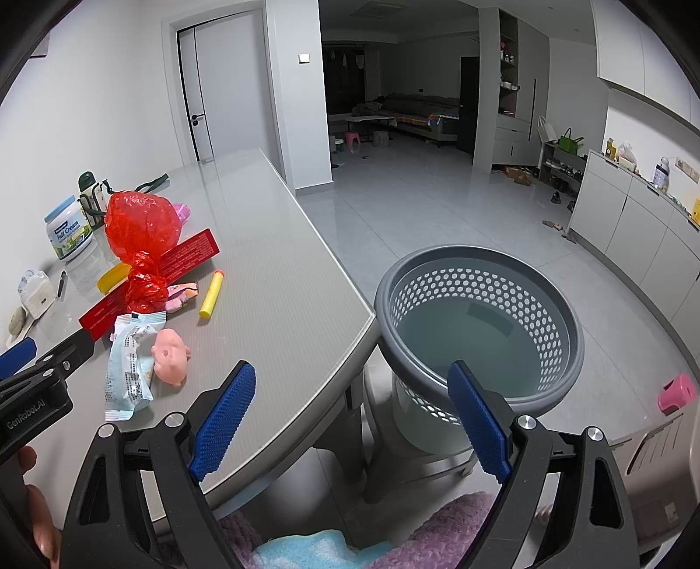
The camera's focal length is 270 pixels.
Question: Pick the farther one: the spot at (481, 230) or the spot at (318, 185).
(A) the spot at (318, 185)
(B) the spot at (481, 230)
Answer: (A)

Question: How far back from the lens is the spot at (143, 279)?
(A) 1.3 ft
(B) 0.7 ft
(C) 2.4 ft
Answer: (B)

Question: Depth reading at the spot at (574, 335)?
(A) 1.1 ft
(B) 0.8 ft
Answer: (B)

Question: what depth is the spot at (525, 175) at
(A) 8.8 ft
(B) 60.1 ft
(C) 31.7 ft
(D) 16.8 ft
Answer: (A)

Question: Tell me the distance between the camera and the spot at (231, 202).
(A) 5.6 ft
(B) 3.0 ft
(C) 1.6 ft
(D) 0.9 ft
Answer: (C)

Question: How far does the spot at (469, 175) lie from the point of view of this shot?
(A) 34.7 ft
(B) 9.0 ft
(C) 17.7 ft
Answer: (B)

Question: Say how far the spot at (143, 279) is from the spot at (318, 185).
(A) 13.4 ft
(B) 4.7 ft
(C) 8.0 ft
(D) 22.5 ft
Answer: (C)

